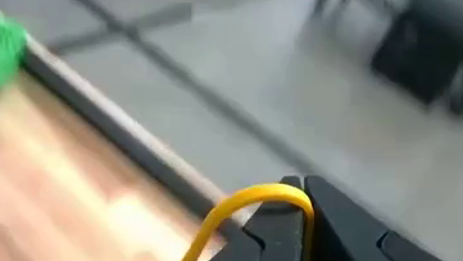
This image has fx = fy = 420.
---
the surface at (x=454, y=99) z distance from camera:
2.6 m
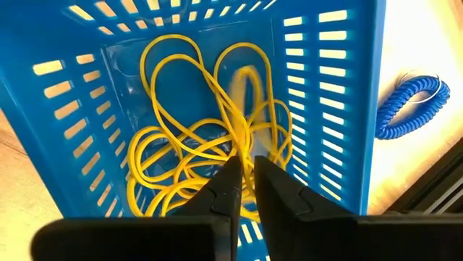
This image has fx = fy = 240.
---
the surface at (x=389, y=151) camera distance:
0.2 m
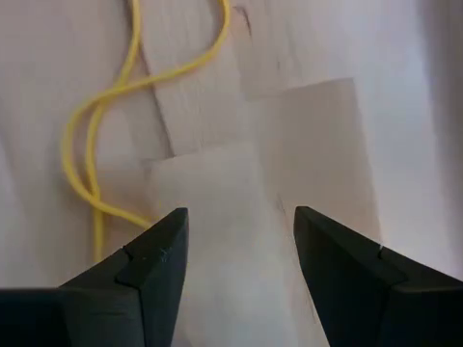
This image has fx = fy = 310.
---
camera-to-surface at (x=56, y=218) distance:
0.1 m
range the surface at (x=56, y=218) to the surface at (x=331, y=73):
0.1 m
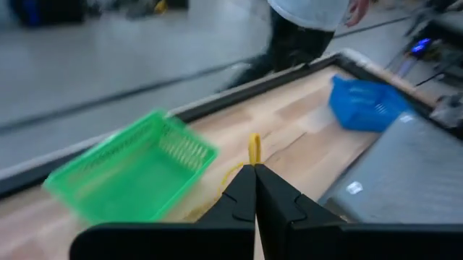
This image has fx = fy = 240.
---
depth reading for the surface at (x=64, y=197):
0.2 m
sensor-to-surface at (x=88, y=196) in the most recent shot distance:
0.3 m
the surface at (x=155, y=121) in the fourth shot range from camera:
0.3 m
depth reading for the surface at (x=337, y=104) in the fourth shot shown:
0.5 m
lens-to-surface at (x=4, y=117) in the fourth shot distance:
1.3 m
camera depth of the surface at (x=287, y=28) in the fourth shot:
0.7 m
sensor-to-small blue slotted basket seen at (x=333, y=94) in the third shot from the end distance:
0.1 m
